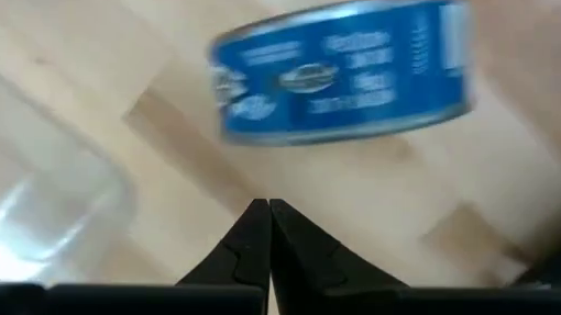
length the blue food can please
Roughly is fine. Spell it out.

three inches

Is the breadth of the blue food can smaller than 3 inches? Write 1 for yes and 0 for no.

1

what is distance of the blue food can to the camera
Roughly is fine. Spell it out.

four inches

